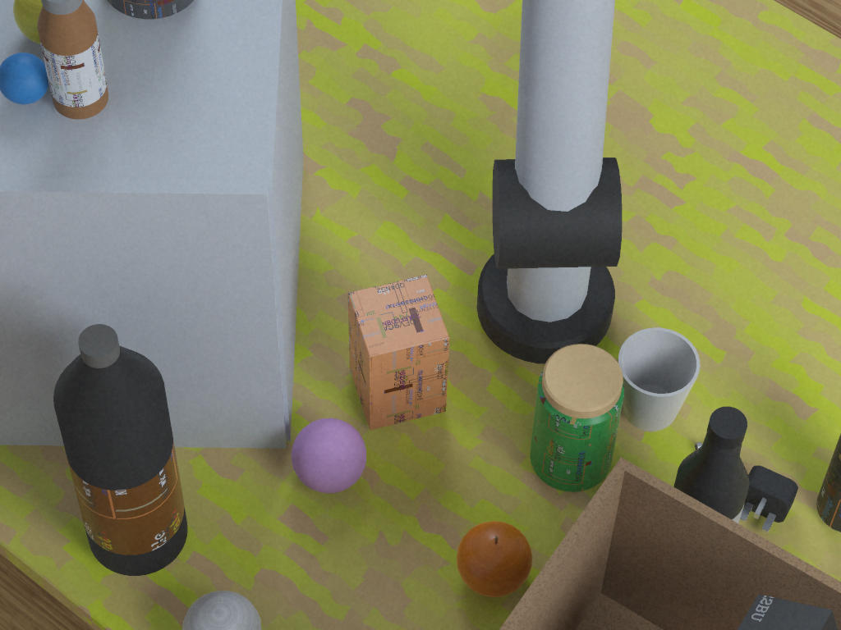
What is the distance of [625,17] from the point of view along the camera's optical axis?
86.22 inches

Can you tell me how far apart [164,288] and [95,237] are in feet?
0.275

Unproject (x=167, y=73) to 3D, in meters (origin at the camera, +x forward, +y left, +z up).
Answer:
(1.642, 0.198, 0.190)

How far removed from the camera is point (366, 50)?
2.160m

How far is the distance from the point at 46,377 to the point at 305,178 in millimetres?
390

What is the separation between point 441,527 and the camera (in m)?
1.855

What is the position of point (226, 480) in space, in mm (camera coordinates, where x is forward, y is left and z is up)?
(1877, 174, -149)

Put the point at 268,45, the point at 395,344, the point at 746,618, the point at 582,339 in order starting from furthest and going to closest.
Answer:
the point at 582,339, the point at 395,344, the point at 268,45, the point at 746,618

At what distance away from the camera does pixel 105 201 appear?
1.585m

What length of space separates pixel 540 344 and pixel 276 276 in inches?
13.23

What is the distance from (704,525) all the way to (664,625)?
0.640 ft

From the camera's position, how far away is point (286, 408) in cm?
185.2

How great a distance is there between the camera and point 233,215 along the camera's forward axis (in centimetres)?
159.9

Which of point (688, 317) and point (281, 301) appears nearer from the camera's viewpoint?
point (281, 301)

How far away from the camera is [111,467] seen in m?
1.664

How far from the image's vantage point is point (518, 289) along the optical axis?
1.915 metres

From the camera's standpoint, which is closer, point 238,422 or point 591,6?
point 591,6
